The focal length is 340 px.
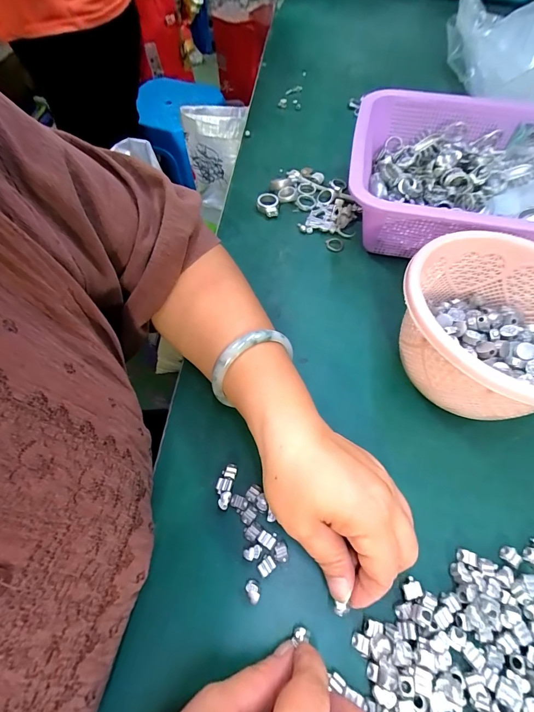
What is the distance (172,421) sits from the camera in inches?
11.19

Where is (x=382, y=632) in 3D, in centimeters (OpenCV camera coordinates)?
(7.0, 16.8, 20.7)

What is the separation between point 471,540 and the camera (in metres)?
0.239

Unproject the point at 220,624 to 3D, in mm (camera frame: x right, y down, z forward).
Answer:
(-29, 168, 215)

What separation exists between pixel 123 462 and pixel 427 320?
0.204 m

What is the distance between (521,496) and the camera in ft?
0.826

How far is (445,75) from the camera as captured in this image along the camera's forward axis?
582 millimetres

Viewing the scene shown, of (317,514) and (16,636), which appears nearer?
(16,636)

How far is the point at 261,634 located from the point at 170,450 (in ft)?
0.445

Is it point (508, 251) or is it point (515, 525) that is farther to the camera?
point (508, 251)

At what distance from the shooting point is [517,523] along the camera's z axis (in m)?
0.243

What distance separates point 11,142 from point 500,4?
1.090m

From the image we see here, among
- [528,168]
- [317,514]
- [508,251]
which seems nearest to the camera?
[317,514]

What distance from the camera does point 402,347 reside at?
274 mm

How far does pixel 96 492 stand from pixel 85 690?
95 mm

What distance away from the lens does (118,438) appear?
19.8 centimetres

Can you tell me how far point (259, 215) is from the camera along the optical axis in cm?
41.4

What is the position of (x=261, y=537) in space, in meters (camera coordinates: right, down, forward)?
(-0.004, 0.124, 0.234)

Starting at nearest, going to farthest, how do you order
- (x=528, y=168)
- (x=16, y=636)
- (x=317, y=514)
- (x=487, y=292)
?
(x=16, y=636) < (x=317, y=514) < (x=487, y=292) < (x=528, y=168)

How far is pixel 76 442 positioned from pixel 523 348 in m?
0.314

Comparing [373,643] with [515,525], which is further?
[515,525]

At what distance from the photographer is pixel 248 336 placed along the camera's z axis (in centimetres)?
24.1

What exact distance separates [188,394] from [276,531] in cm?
12.6
